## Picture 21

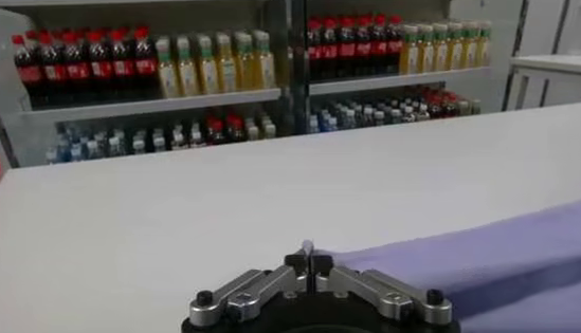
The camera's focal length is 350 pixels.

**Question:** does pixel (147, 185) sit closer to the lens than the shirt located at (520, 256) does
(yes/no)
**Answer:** no

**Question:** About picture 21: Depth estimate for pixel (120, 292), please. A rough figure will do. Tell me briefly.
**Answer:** Seen from the camera, pixel (120, 292) lies at a depth of 260 mm.

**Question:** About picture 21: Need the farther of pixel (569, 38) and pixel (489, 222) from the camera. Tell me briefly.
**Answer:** Of the two, pixel (569, 38) and pixel (489, 222), the farther is pixel (569, 38).

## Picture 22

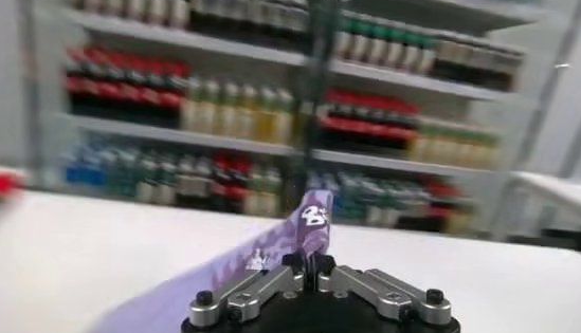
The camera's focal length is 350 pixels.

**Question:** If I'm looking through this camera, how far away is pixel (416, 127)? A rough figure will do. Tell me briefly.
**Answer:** The depth of pixel (416, 127) is 1509 mm.

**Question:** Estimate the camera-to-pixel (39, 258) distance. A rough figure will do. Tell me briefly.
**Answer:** The depth of pixel (39, 258) is 432 mm.

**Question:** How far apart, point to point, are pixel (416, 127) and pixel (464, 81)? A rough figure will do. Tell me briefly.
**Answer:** Measured point to point, pixel (416, 127) and pixel (464, 81) are 278 mm apart.

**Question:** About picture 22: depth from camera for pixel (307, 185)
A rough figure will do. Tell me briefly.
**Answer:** Pixel (307, 185) has a depth from the camera of 1396 mm.

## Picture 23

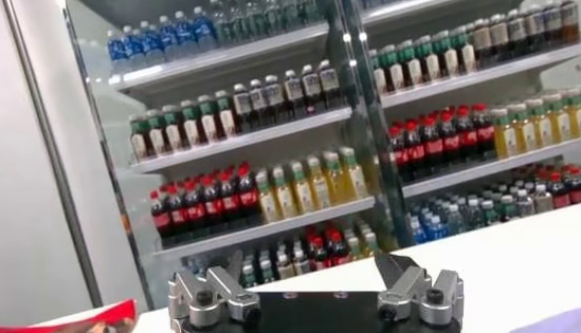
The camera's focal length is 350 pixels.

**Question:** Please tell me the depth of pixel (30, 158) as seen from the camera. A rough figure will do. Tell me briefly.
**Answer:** The estimated depth of pixel (30, 158) from the camera is 1894 mm.

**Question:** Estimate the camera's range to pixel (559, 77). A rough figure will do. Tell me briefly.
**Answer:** From the viewpoint of this photo, pixel (559, 77) is 1557 mm away.

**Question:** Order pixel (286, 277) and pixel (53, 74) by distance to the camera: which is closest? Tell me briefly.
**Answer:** Out of pixel (286, 277) and pixel (53, 74), closest to the camera is pixel (286, 277).

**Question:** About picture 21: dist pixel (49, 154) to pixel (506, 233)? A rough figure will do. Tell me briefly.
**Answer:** distance from pixel (49, 154) to pixel (506, 233) is roughly 1358 mm

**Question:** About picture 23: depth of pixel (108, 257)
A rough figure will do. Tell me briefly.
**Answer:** The z-distance from the camera to pixel (108, 257) is 2006 mm.

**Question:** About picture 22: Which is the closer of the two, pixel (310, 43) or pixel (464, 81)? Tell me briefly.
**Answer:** Of pixel (310, 43) and pixel (464, 81), the camera is closer to pixel (310, 43).

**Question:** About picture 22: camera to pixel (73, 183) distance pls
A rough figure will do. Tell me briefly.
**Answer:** In camera coordinates, pixel (73, 183) has a depth of 1303 mm.

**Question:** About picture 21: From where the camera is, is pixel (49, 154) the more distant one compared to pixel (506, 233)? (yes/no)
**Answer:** yes

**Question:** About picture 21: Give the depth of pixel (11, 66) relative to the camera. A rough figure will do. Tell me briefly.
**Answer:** The estimated depth of pixel (11, 66) from the camera is 1083 mm.

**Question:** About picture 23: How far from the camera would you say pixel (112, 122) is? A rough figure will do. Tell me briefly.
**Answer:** Pixel (112, 122) is at a depth of 1298 mm.

